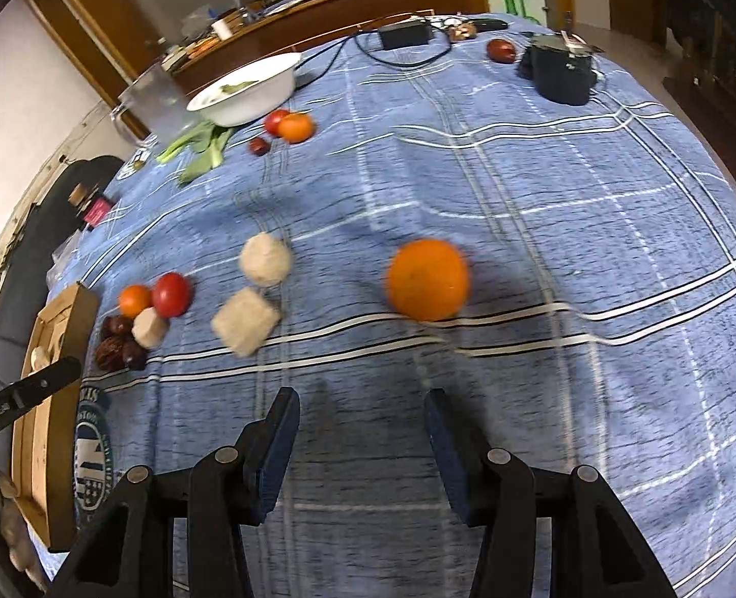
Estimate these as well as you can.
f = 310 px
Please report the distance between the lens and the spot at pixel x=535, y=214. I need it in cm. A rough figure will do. 15
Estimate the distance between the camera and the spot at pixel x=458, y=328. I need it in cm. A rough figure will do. 14
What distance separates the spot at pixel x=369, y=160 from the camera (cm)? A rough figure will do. 17
